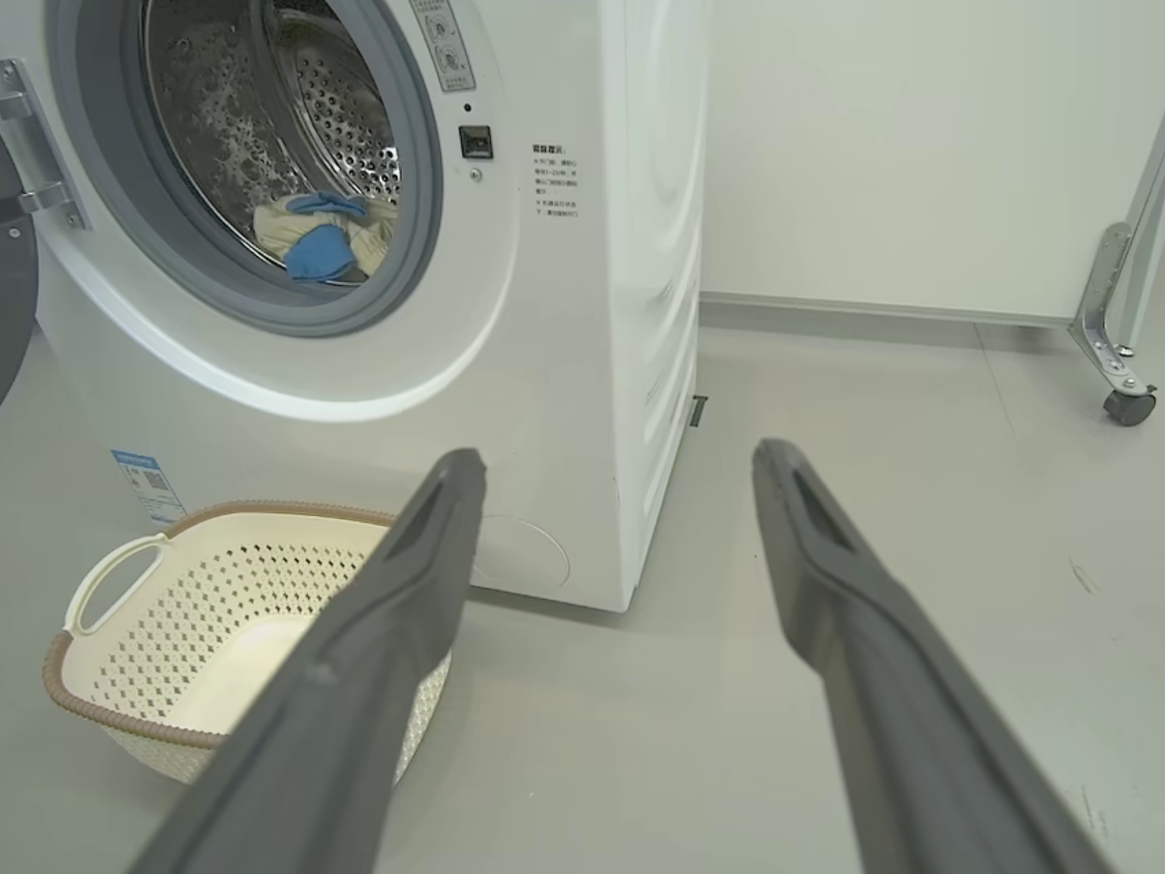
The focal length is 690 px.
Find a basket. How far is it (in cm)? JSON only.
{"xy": [156, 672], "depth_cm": 61.0}
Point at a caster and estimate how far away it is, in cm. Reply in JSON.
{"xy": [1127, 408], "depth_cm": 94.4}
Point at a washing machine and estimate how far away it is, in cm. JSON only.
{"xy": [81, 73], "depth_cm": 51.2}
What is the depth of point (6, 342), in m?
0.560
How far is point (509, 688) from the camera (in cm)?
63.6
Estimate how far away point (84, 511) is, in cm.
88.6
